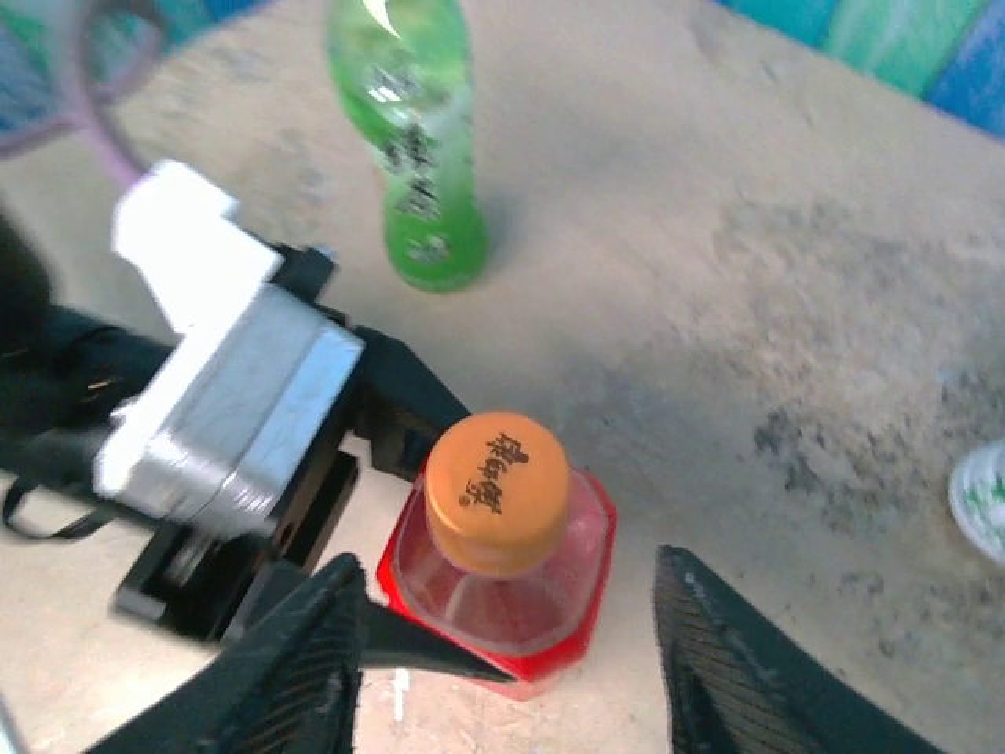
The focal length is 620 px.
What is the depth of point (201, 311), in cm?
12.4
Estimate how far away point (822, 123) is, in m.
0.471
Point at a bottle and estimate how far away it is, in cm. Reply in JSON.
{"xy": [497, 553], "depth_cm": 11.7}
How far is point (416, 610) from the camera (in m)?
0.154
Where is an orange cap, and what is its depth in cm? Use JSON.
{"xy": [497, 470], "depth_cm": 12.1}
